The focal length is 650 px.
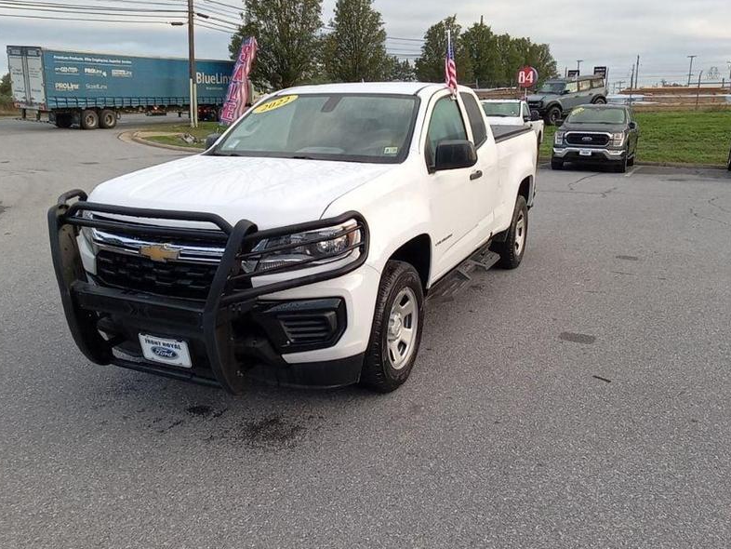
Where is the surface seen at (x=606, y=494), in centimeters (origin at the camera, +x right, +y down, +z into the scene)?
(113, 103, 304)

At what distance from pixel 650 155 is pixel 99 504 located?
19.6 metres

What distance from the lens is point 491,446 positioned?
3461mm

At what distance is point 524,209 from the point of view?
7.20 meters

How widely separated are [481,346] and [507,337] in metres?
0.31

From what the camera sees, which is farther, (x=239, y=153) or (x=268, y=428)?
(x=239, y=153)

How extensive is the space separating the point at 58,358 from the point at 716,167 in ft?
57.7

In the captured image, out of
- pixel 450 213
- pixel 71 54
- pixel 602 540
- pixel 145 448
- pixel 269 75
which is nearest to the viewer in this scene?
pixel 602 540

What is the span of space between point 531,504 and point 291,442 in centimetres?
128

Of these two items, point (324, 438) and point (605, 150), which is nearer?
point (324, 438)

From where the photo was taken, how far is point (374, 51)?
4674 cm

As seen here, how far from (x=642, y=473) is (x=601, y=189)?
1151cm

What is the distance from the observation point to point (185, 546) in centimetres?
268

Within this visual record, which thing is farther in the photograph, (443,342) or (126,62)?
(126,62)

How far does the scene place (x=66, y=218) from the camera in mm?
3618

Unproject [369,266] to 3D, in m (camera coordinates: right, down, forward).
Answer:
(0.02, -0.04, 3.50)

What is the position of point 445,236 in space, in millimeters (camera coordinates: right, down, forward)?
(581, -272, 4694)

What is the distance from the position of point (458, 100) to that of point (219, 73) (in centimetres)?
3904

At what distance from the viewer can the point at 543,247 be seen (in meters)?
8.19

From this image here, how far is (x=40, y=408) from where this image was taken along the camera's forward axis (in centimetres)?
385

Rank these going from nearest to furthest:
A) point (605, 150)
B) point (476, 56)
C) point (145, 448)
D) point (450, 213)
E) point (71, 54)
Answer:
point (145, 448) → point (450, 213) → point (605, 150) → point (71, 54) → point (476, 56)

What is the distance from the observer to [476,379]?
4.29 meters

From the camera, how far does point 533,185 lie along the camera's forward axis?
299 inches
